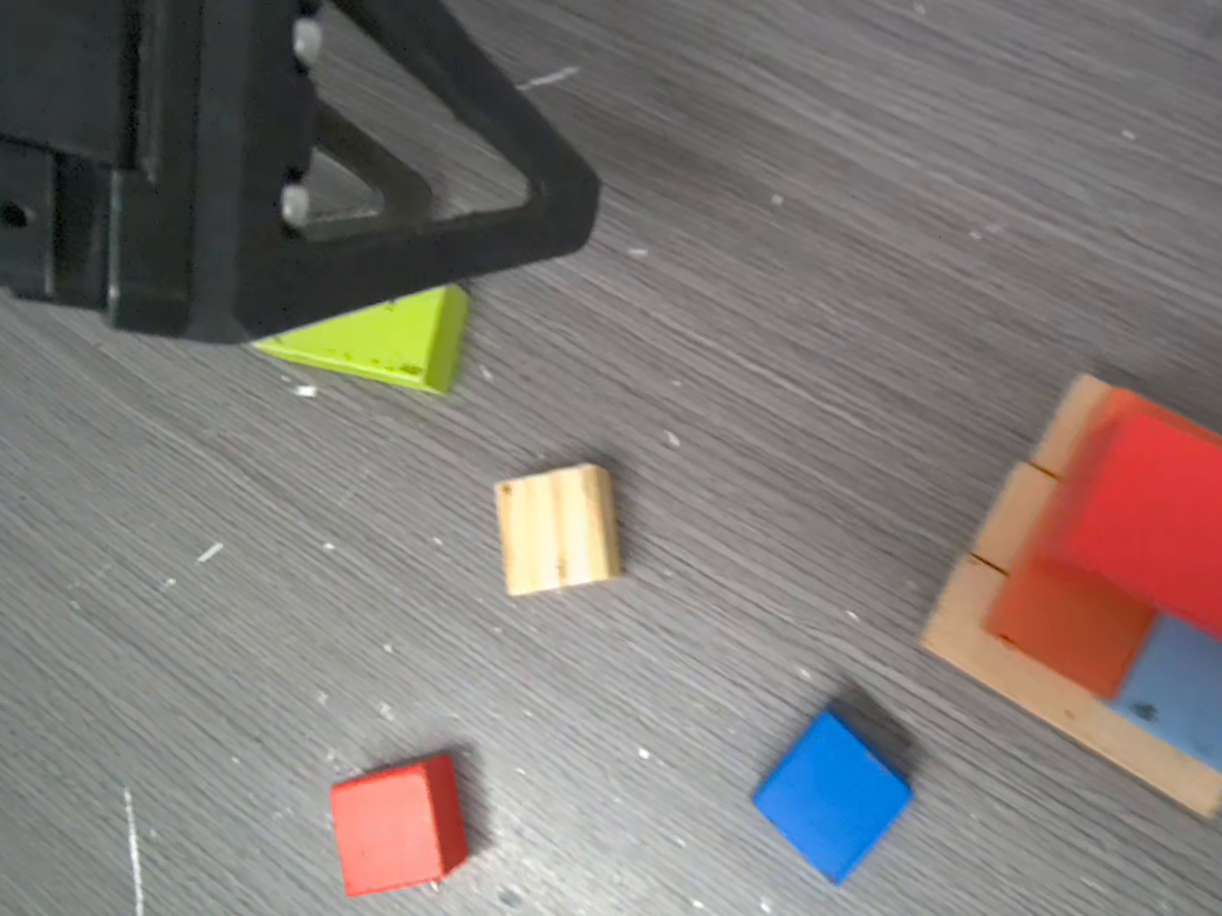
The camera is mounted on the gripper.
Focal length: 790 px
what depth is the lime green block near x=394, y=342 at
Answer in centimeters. Somewhere near 23 cm.
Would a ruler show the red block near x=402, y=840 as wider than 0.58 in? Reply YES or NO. YES
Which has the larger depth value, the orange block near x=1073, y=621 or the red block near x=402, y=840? The red block.
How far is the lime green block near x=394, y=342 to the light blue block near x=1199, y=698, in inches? 9 in or so.
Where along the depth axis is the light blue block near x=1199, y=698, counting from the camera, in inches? 6 in or so.
